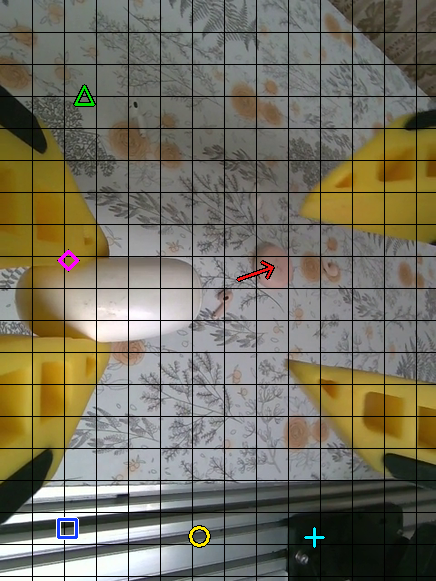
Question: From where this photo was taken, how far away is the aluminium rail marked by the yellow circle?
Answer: I'd estimate 330 mm.

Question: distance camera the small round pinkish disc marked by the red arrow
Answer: I'd estimate 392 mm.

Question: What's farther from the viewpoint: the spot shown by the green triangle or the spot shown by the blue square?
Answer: That would be the spot shown by the green triangle.

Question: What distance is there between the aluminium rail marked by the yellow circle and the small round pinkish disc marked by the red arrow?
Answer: Roughly 276 mm.

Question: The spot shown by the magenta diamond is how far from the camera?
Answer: Looks like 72 mm.

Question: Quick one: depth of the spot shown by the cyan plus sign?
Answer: Around 384 mm.

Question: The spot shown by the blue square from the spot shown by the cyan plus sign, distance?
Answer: I get 263 mm.

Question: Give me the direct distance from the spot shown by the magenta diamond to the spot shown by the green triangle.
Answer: approx 320 mm

